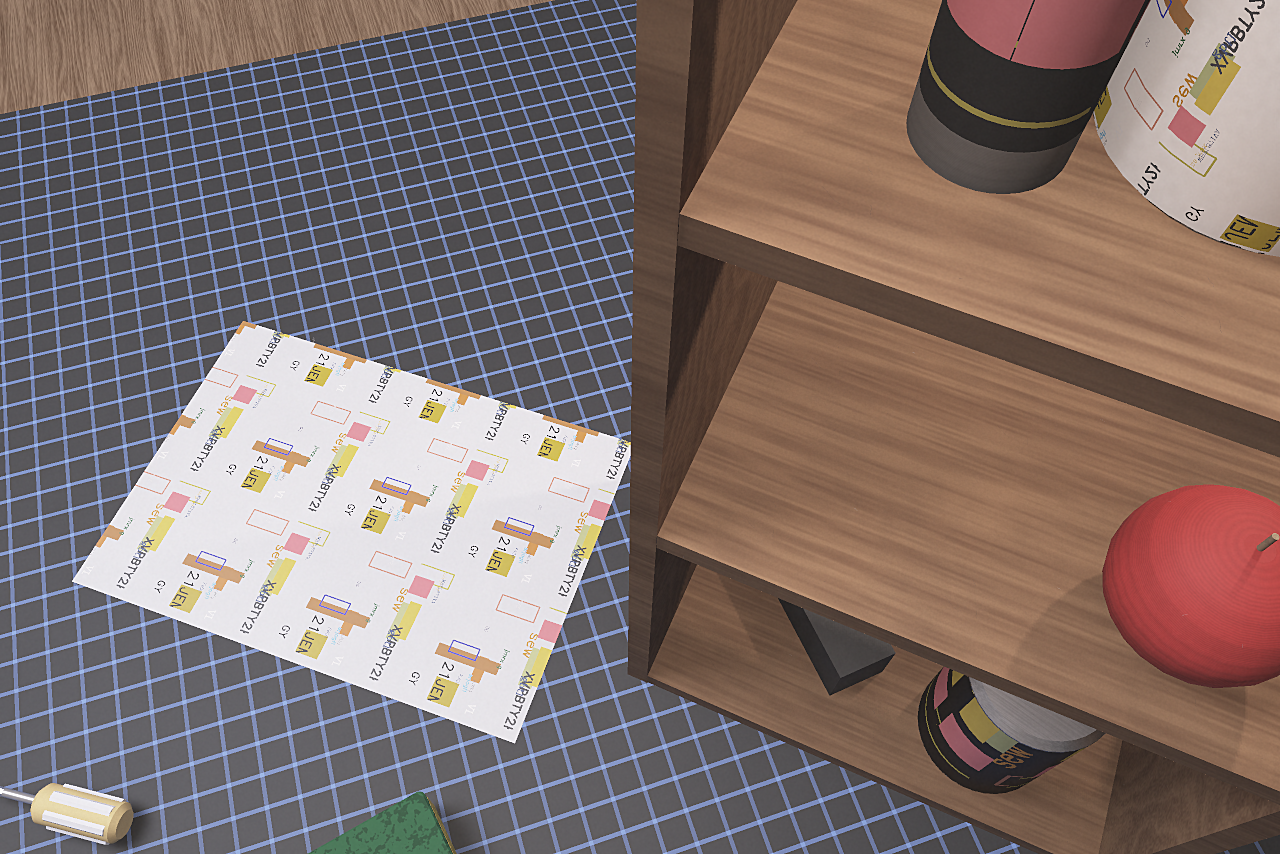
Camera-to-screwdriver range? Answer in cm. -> 56.9cm
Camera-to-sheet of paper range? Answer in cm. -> 67.9cm
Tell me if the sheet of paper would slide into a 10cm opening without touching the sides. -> No
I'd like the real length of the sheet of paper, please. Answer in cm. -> 29.6cm
